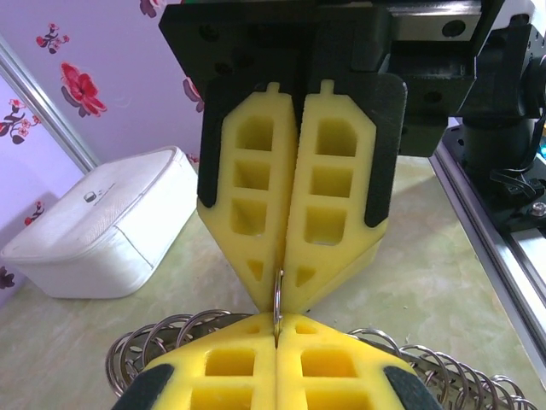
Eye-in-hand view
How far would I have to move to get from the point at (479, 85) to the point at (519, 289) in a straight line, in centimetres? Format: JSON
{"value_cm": 17.4}
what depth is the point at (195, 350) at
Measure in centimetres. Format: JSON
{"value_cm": 7.0}
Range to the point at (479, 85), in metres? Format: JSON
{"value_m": 0.291}
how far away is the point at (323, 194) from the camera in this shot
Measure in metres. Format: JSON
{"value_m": 0.098}
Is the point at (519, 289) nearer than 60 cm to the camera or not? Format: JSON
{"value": true}
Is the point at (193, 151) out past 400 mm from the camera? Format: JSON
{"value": true}
